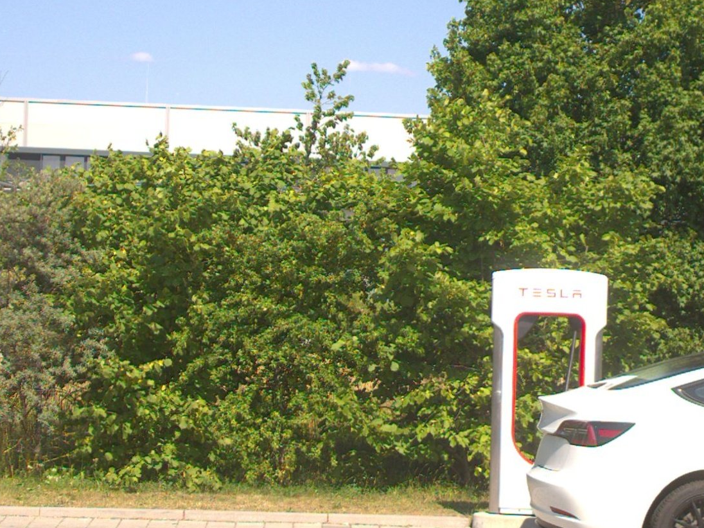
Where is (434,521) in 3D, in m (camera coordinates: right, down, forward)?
(0.58, 1.78, 15.36)

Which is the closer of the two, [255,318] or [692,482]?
[692,482]

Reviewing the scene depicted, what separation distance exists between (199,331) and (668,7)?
576 centimetres

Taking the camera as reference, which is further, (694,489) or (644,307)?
(644,307)

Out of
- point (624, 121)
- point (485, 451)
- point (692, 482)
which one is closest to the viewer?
point (692, 482)

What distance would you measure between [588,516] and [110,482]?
553 cm

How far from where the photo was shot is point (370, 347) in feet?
57.1

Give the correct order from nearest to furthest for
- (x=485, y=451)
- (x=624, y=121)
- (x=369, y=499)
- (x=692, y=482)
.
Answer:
1. (x=692, y=482)
2. (x=369, y=499)
3. (x=485, y=451)
4. (x=624, y=121)

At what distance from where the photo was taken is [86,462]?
61.1 feet

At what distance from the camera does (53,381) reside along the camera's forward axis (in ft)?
57.0

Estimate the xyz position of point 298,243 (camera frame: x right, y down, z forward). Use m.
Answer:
(-0.43, -0.16, 17.71)

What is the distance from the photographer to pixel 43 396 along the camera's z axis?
706 inches

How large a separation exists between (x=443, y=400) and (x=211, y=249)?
87.7 inches

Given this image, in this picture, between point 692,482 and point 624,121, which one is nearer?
point 692,482

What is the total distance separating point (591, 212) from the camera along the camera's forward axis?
57.9 feet

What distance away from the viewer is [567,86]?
1989cm

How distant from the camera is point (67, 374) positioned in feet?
56.7

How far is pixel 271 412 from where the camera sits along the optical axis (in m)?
17.8

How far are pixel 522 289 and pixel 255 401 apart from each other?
3.27 metres

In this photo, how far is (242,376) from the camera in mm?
17762

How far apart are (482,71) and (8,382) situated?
5.56 metres

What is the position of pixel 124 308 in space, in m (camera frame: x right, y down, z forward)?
(-1.78, 0.34, 17.26)

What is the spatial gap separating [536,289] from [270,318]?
303 centimetres
